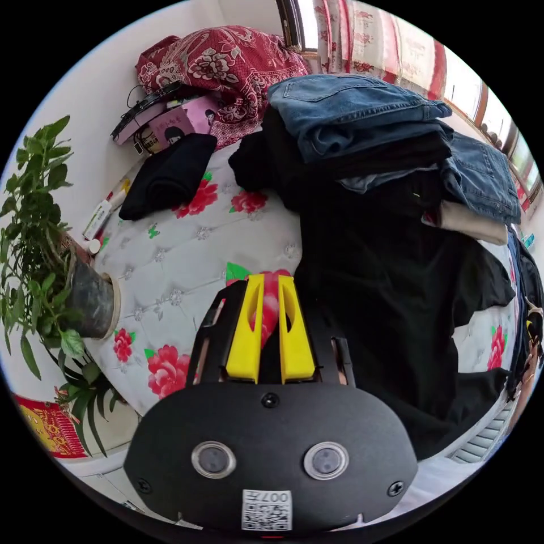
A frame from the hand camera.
[request] Checking: how far is the spot at <205, 161> from my camera right now?
[reply] 40.3 cm
[request] Distance from the spot at <168, 319> to the spot at <205, 161>?
[reply] 46.8 cm
[request] What is the depth value of the spot at <192, 232>?
[reply] 33.1 cm
[request] Range to the spot at <187, 181>?
[reply] 32.3 cm
[request] Camera-to-spot at <261, 210> range?
[reply] 33.0 cm
